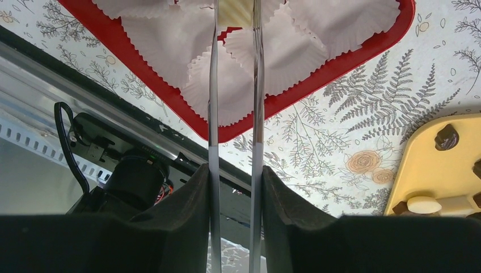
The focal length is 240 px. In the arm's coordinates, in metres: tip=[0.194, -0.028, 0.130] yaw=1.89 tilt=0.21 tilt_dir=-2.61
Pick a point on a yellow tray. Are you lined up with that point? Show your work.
Yellow tray: pixel (436, 176)
Where the gripper would land: (245, 85)
Gap right in the image: about 0.244 m
Gap up in the image: about -0.119 m
Image right, in the arm's axes = (cos(yaw), sin(yaw)) = (cos(1.89), sin(1.89)) = (-0.314, 0.949)
Image up, in the arm's axes = (-sin(yaw), cos(yaw)) = (-0.949, -0.314)
Move = gap right * image right + gap up * image up = 0.244 * (-0.314, 0.949) + (-0.119) * (-0.949, -0.314) = (0.036, 0.269) m
Target = tip + move = (0.194, -0.028) + (0.036, 0.269) = (0.230, 0.241) m
Length of the move = sqrt(0.036^2 + 0.269^2) = 0.271 m
Lined up (within 0.02 m)? 0.271 >= 0.02, so no
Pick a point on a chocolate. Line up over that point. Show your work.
Chocolate: pixel (446, 139)
Where the gripper would land: (245, 85)
Gap right in the image: about 0.218 m
Gap up in the image: about -0.053 m
Image right, in the arm's axes = (cos(yaw), sin(yaw)) = (cos(1.89), sin(1.89)) = (-0.314, 0.949)
Image up, in the arm's axes = (-sin(yaw), cos(yaw)) = (-0.949, -0.314)
Move = gap right * image right + gap up * image up = 0.218 * (-0.314, 0.949) + (-0.053) * (-0.949, -0.314) = (-0.018, 0.224) m
Target = tip + move = (0.194, -0.028) + (-0.018, 0.224) = (0.176, 0.196) m
Length of the move = sqrt((-0.018)^2 + 0.224^2) = 0.225 m
Lined up already (within 0.02 m)? 0.225 >= 0.02, so no
